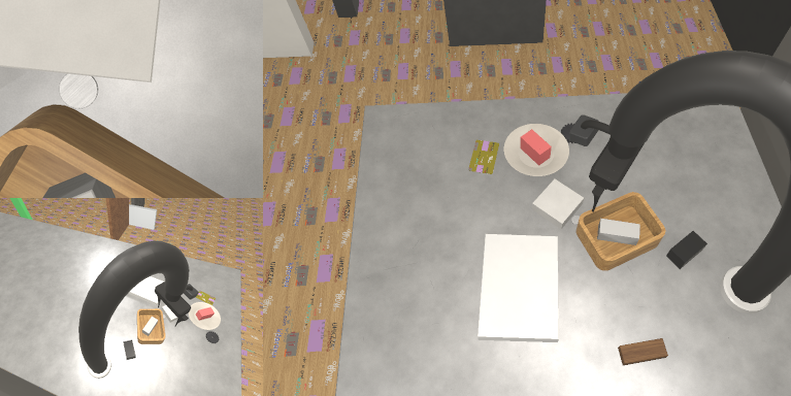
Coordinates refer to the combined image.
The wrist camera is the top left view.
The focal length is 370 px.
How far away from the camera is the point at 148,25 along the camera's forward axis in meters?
0.18

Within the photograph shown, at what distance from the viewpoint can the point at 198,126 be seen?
0.697ft

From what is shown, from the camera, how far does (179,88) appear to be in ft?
0.68

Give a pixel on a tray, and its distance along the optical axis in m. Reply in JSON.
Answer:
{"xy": [118, 165], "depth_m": 0.177}

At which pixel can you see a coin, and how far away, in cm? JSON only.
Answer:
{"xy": [78, 90], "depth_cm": 21.1}

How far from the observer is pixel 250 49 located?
0.662 ft

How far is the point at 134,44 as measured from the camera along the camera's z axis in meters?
0.18

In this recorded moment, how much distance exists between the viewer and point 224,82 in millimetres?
206
